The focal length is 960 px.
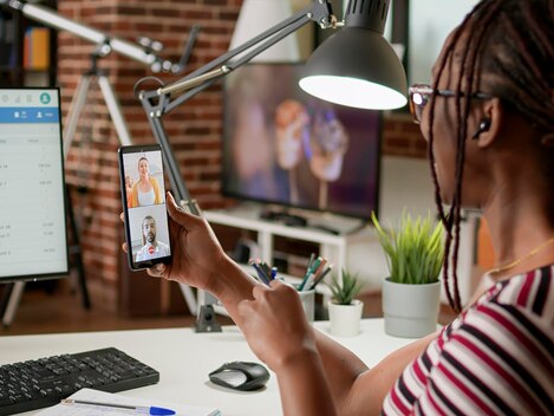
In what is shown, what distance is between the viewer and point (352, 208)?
406cm

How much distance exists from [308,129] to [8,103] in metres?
2.60

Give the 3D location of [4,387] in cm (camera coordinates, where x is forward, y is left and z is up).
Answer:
(143, 40, -26)

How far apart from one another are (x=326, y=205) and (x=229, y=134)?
0.73 m

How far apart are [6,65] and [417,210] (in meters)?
2.76

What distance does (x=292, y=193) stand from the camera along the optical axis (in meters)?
4.35

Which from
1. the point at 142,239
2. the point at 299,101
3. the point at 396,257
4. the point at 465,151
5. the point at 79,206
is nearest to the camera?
the point at 465,151

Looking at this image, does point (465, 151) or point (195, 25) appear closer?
point (465, 151)

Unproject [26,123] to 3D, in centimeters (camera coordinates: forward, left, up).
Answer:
(168, 43, 15)

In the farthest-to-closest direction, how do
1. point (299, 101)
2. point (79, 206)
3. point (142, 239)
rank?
point (79, 206), point (299, 101), point (142, 239)

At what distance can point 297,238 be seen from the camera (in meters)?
4.49

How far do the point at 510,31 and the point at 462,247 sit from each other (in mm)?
3073

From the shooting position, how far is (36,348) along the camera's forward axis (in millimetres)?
1705

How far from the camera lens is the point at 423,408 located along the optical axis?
0.97 meters

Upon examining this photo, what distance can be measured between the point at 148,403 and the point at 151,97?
658 mm

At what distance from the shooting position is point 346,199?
4081 mm

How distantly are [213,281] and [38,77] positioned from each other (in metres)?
4.65

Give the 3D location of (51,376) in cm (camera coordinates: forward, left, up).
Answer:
(148, 34, -26)

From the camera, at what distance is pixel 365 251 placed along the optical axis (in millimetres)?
4528

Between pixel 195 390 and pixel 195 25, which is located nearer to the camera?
pixel 195 390

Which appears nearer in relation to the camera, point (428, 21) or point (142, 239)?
point (142, 239)

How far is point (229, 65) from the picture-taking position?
1.71 metres

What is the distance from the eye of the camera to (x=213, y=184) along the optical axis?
499cm
